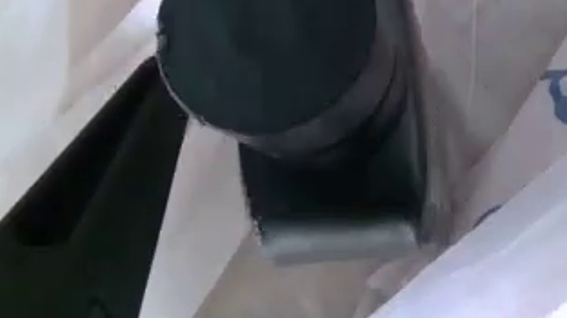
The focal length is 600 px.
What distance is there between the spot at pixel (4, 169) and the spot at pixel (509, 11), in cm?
18.2 centimetres
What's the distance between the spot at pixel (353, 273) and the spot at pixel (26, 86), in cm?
13.2 centimetres
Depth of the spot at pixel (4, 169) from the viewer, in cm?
21.9 centimetres
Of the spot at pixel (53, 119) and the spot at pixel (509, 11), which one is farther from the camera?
the spot at pixel (53, 119)
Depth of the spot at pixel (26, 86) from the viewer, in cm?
22.3 centimetres
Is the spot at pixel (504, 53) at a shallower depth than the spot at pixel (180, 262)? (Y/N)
Y
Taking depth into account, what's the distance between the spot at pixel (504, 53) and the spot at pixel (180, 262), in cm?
13.7 centimetres
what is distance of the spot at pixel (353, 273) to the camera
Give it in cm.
20.9 centimetres
